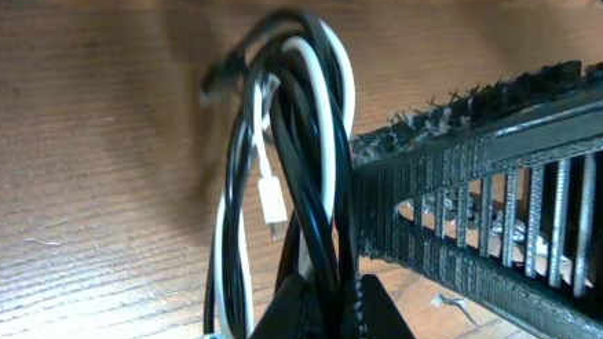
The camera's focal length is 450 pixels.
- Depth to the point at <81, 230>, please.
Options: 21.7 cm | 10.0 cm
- 21.7 cm
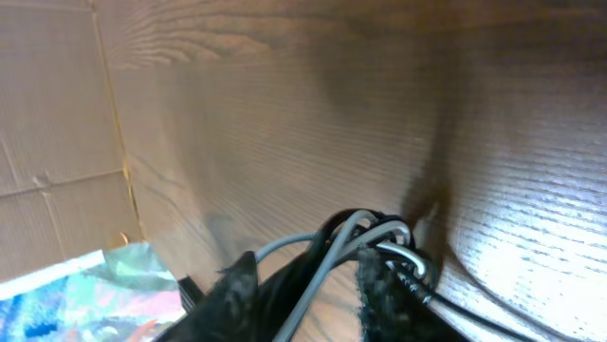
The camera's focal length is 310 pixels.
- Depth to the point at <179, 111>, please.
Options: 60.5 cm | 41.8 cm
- 41.8 cm
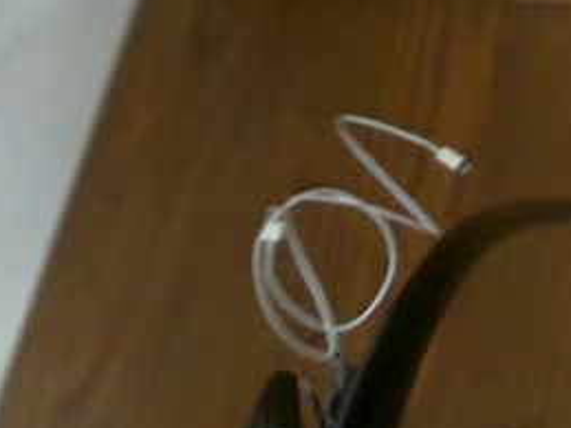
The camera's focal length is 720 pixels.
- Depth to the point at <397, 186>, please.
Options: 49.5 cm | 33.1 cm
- 49.5 cm
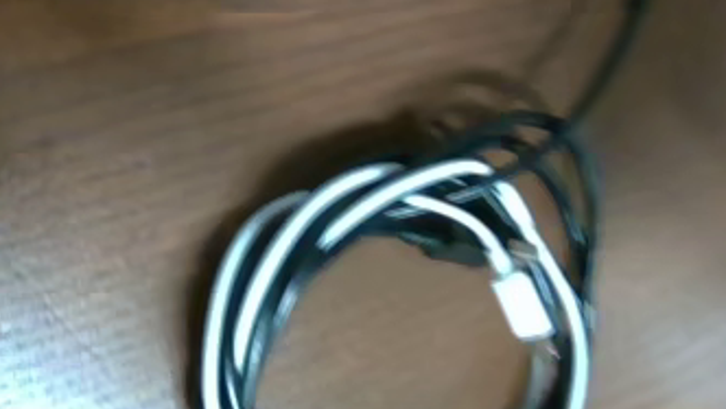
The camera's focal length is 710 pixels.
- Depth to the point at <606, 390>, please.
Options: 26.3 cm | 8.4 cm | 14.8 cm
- 26.3 cm
